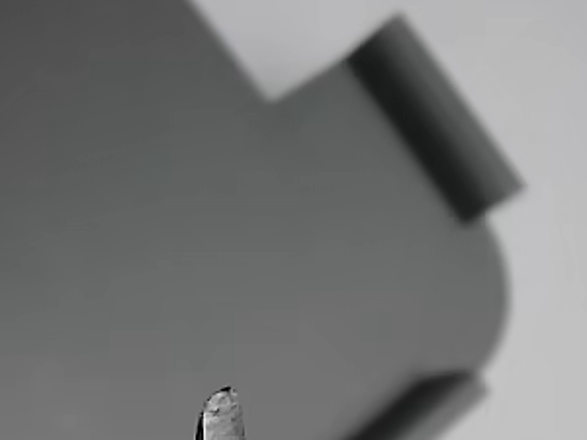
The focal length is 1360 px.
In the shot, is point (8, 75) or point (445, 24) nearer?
point (8, 75)

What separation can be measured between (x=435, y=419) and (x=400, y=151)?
0.08m

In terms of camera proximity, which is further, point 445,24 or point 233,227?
point 445,24

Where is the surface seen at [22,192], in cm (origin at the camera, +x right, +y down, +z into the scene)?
(-6.4, -0.7, 31.0)

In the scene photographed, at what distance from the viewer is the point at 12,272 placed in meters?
0.30

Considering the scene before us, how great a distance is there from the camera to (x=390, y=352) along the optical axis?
338mm

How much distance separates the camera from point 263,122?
0.34 meters

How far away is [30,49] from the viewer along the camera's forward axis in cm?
32.0

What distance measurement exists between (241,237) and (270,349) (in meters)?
0.03

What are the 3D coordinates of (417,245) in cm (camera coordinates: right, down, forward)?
(3.2, 0.7, 35.1)

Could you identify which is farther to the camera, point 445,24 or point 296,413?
point 445,24

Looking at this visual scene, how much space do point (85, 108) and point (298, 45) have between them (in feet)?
0.33

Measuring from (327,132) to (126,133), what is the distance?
0.182ft

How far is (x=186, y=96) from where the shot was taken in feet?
1.10

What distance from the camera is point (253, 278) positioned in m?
0.33

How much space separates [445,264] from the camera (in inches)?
13.90

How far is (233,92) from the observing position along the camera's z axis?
342mm

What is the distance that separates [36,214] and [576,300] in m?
0.19

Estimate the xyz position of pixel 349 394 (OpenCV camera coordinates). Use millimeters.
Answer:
(14, 43, 330)

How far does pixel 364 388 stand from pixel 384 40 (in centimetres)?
8.9

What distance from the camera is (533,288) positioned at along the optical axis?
0.42 metres
